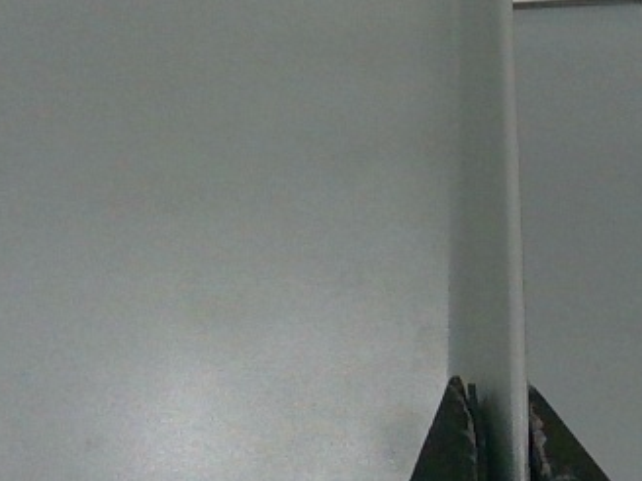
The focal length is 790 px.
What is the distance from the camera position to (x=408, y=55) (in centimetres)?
13.1

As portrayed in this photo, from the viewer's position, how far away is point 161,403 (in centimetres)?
11.0

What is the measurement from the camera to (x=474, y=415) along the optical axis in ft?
0.283

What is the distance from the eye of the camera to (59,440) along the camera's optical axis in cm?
11.1

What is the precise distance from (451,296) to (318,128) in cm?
3.5

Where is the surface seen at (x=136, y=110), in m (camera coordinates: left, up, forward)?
(0.030, 0.022, 0.134)

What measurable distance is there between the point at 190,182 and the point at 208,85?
18mm

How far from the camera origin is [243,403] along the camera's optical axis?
10.8 centimetres

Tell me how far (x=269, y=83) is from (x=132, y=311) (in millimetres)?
43

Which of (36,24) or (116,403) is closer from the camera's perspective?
(116,403)

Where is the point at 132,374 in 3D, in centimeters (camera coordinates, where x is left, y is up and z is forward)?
(2.6, -1.9, 11.3)

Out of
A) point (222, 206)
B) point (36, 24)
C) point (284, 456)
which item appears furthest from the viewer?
point (36, 24)

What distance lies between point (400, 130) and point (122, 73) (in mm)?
49

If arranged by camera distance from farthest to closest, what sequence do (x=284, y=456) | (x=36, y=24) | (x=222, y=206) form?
(x=36, y=24), (x=222, y=206), (x=284, y=456)

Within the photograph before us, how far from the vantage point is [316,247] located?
0.385ft

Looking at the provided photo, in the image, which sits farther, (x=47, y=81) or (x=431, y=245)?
(x=47, y=81)

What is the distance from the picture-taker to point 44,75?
14.1 centimetres

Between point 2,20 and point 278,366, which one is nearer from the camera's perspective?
point 278,366

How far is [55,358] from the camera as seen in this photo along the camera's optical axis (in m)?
0.117

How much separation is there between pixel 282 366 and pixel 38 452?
35 mm

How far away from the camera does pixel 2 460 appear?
111 mm

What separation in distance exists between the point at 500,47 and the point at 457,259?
3.1cm

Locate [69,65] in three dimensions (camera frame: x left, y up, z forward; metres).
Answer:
(0.043, 0.030, 0.140)
